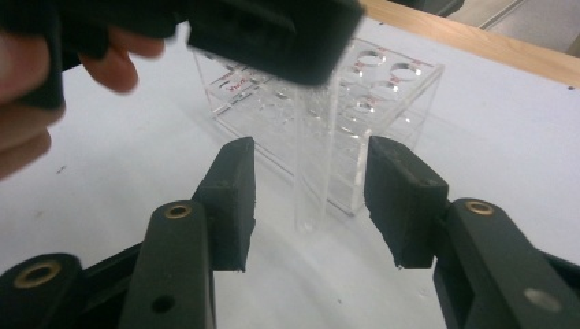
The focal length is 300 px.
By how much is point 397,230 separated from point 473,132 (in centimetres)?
19.9

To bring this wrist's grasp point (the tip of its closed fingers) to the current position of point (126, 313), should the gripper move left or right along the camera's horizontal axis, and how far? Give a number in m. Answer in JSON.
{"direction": "left", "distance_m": 0.035}

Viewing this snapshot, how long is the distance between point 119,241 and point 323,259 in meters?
0.133

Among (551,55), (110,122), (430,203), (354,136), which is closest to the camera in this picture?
(430,203)

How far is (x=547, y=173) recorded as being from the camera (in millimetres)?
210

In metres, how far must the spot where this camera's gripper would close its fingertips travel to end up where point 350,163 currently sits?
0.067

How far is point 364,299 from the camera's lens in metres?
0.163

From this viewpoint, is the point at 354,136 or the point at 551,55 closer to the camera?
the point at 354,136

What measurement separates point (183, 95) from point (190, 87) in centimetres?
1.4

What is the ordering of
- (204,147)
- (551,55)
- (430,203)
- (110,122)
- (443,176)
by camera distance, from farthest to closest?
(551,55), (110,122), (204,147), (443,176), (430,203)

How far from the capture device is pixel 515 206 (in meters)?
0.195

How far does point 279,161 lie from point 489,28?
2044 mm

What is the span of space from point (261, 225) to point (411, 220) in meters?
0.130

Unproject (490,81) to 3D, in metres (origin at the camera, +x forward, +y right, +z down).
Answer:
(0.278, 0.189, -0.078)

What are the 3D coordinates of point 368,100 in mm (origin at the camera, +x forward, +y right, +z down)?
(163, 43, -35)

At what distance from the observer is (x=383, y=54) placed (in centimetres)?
19.1

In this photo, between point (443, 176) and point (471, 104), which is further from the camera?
point (471, 104)

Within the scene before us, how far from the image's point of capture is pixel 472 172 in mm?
214

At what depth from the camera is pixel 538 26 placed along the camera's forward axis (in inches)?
66.99

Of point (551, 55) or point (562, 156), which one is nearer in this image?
point (562, 156)

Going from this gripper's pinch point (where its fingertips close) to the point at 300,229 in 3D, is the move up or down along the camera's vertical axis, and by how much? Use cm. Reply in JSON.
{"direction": "down", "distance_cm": 3.6}

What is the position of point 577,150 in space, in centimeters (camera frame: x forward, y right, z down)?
(22.1, 21.5, -1.1)

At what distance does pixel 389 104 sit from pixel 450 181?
0.090 metres

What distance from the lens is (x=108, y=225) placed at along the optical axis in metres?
0.202

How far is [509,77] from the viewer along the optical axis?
280 millimetres

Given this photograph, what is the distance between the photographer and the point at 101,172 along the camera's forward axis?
9.18 inches

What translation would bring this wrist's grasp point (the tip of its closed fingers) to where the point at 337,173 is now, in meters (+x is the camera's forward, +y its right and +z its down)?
(0.078, 0.021, -0.001)
